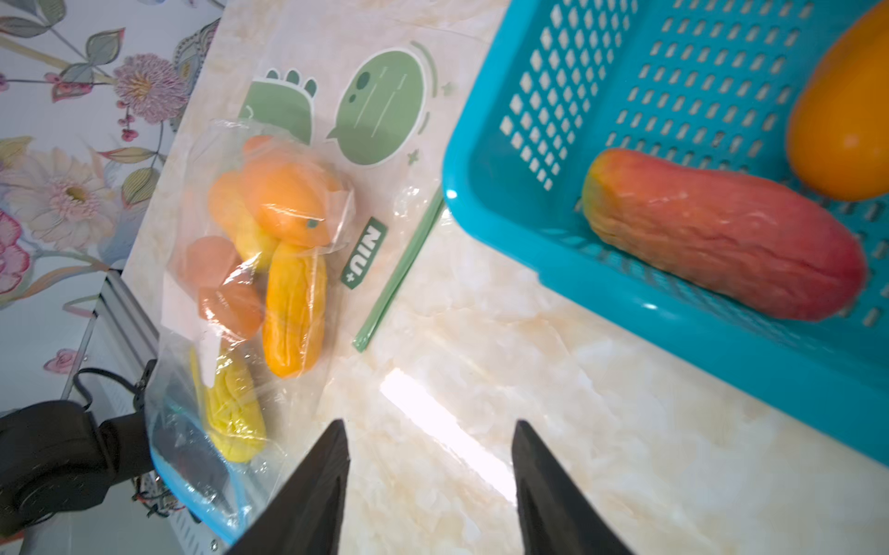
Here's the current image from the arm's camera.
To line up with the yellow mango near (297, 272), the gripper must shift left.
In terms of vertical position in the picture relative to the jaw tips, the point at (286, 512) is further down.
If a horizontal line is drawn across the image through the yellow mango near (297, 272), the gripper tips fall below it.
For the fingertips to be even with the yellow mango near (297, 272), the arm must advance 17 cm.
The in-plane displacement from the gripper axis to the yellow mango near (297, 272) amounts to 12 cm left and 3 cm down.
